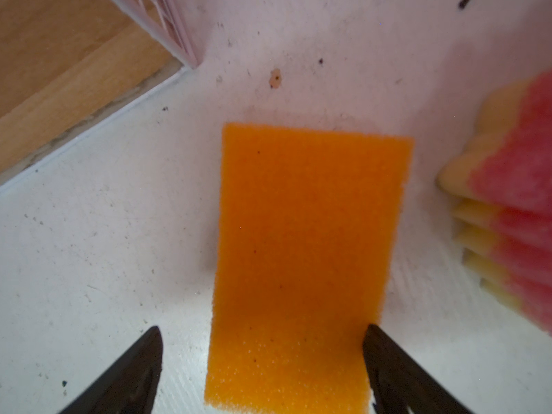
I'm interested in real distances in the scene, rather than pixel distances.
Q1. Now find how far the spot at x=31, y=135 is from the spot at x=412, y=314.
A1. 20.6cm.

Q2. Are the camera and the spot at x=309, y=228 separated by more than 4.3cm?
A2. Yes.

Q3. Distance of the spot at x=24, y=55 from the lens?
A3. 10.6cm.

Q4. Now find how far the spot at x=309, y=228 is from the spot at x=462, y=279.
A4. 7.3cm.

